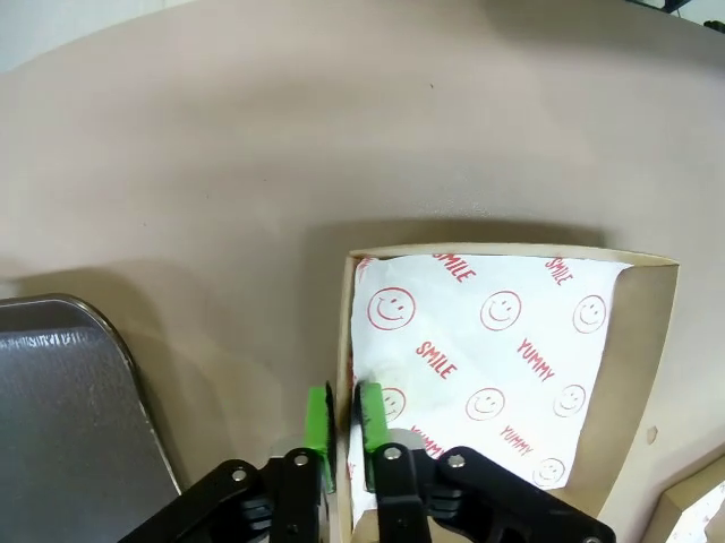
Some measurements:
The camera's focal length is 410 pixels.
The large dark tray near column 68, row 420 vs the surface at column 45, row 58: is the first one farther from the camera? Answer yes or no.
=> Yes
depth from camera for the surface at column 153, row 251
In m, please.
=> Looks like 0.148 metres.
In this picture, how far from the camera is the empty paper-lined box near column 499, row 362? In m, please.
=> Maybe 0.160 metres.
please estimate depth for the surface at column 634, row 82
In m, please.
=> Its depth is about 0.145 metres.
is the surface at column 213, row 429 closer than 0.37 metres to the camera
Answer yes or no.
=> Yes
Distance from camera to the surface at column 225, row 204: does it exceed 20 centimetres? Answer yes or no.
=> No
